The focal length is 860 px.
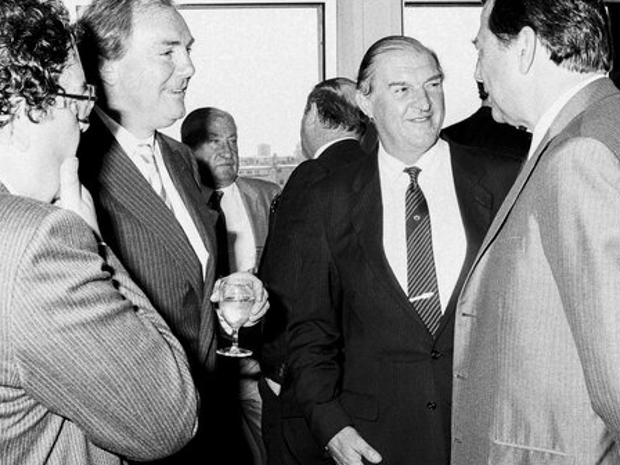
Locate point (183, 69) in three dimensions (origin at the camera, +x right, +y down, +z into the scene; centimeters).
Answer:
(-33, -42, 220)

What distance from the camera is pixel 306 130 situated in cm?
423

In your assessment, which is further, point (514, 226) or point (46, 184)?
point (514, 226)

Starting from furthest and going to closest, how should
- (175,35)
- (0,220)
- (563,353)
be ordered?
1. (175,35)
2. (563,353)
3. (0,220)

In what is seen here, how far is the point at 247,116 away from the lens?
20.3 feet

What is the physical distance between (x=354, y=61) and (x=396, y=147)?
105 inches

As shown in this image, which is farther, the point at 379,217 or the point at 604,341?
the point at 379,217

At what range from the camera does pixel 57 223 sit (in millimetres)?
1124

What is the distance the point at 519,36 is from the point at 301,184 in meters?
1.91

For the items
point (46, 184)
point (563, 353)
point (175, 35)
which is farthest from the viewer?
point (175, 35)

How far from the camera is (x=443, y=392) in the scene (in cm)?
225

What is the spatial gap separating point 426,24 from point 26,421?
5.35 meters

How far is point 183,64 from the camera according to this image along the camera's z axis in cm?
220

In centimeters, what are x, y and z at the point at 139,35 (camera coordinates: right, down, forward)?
(-43, -50, 215)

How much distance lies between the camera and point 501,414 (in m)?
1.65

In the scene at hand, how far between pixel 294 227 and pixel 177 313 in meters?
0.59

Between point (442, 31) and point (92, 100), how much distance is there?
504 centimetres

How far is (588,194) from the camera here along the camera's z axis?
4.78 feet

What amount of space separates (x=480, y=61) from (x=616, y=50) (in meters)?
4.71

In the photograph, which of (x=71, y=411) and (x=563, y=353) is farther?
(x=563, y=353)

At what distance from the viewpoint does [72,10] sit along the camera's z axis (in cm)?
504

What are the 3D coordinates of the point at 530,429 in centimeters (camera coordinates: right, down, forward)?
(41, 37, 160)

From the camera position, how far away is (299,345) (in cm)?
246
